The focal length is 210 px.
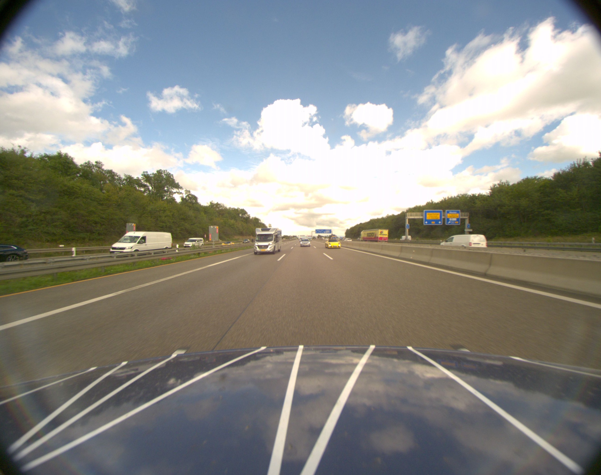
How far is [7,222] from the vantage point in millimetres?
19067

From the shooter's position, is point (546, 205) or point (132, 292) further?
point (546, 205)

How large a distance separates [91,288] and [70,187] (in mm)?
30527

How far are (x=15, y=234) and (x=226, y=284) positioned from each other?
26.2 meters

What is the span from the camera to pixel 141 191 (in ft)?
151

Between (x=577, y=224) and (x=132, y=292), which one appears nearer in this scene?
(x=132, y=292)

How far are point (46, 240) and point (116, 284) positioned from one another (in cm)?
2245

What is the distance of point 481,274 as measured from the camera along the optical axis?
7.74 meters

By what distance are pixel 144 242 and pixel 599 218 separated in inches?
2650

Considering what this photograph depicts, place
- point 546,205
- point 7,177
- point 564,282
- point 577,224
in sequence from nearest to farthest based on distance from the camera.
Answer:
point 564,282 < point 7,177 < point 577,224 < point 546,205

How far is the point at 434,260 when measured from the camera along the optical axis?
35.7ft

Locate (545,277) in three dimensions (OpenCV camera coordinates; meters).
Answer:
(6.74, 1.05, 5.83)

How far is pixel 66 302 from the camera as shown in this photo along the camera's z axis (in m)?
6.08

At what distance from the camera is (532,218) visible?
47821mm

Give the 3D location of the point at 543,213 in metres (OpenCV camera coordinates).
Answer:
(51.61, -5.50, 45.05)

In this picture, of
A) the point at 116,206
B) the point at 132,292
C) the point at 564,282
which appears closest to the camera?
the point at 564,282

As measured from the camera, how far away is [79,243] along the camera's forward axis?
24413 millimetres

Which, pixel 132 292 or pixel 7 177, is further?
pixel 7 177

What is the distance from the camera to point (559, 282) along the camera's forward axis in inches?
218

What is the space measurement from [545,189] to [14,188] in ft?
267

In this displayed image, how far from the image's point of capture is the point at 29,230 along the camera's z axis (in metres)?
20.5

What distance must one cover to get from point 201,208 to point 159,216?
28.9 m

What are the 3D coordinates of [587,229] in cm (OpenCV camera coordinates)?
(5165, -185, 3807)
